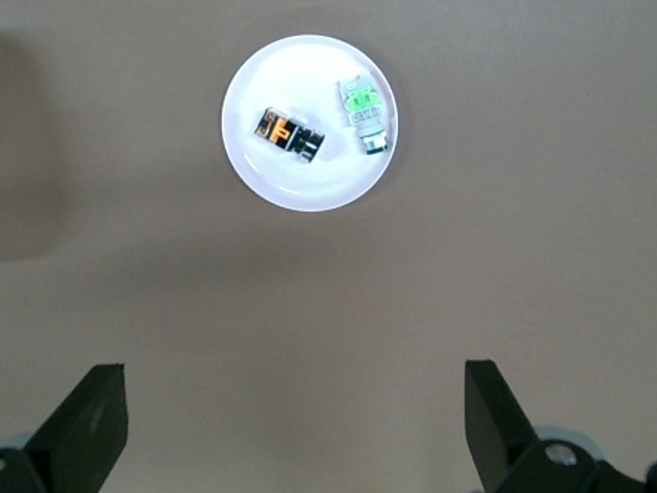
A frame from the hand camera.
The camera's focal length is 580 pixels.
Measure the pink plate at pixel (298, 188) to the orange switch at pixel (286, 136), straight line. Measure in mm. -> 70 millimetres
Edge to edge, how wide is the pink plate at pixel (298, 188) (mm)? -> 186 millimetres
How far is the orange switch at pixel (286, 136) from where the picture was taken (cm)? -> 58 centimetres
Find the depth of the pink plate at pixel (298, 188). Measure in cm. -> 63 centimetres
